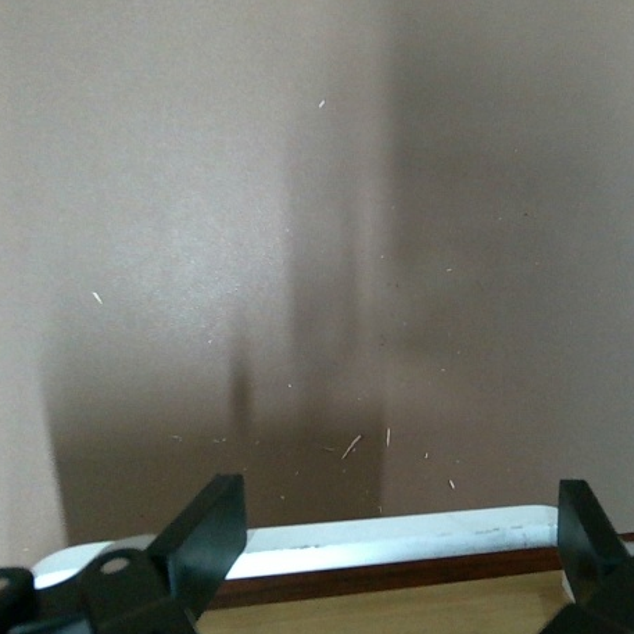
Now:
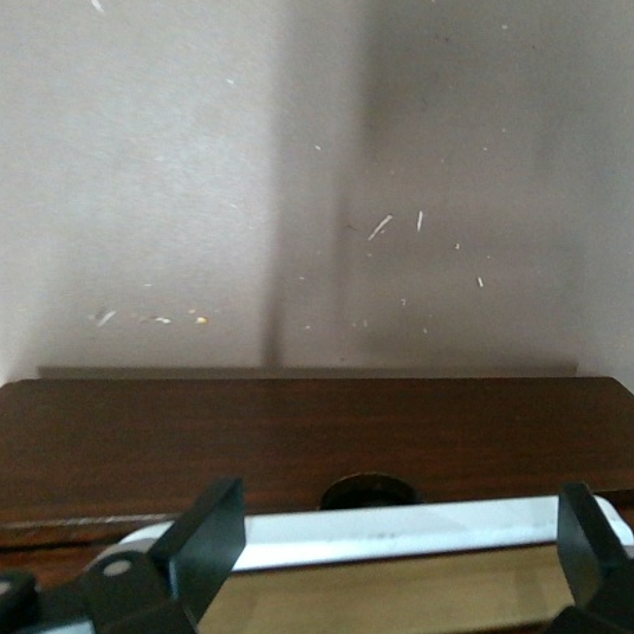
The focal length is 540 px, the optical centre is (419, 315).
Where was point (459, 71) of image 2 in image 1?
[413, 309]
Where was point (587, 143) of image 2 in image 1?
[540, 354]
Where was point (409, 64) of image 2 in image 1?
[367, 309]
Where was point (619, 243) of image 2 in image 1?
[585, 436]
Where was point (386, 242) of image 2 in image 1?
[359, 458]
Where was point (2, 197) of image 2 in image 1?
[13, 454]
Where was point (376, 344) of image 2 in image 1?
hidden
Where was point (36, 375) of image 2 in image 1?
hidden
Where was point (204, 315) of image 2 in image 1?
hidden
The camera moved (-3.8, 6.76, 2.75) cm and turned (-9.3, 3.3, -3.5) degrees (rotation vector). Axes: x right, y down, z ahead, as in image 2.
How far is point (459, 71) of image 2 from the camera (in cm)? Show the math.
In image 1: (413, 309)
Lens distortion: small
Corrected for the turn = (413, 309) rotated by (9.3, -3.3, 3.5) degrees = (385, 219)
Shift in y = 219 - 71 = 148 px
Pixels from centre = 219 - 315 = -96 px
Depth = (focal length · move down - pixels from centre · move ahead) / shift = (540 · 6.76 - (-96) · 2.75) / 148 = (3650.4 - (-264)) / 148 = 3914.4 / 148 = 26.4 cm
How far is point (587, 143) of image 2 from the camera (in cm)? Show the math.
In image 1: (540, 354)
Lens distortion: small
Corrected for the turn = (540, 354) rotated by (9.3, -3.3, 3.5) degrees = (508, 273)
Shift in y = 273 - 143 = 130 px
Pixels from centre = 273 - 315 = -42 px
Depth = (focal length · move down - pixels from centre · move ahead) / shift = (540 · 6.76 - (-42) · 2.75) / 130 = (3650.4 - (-115.5)) / 130 = 3765.9 / 130 = 29.0 cm
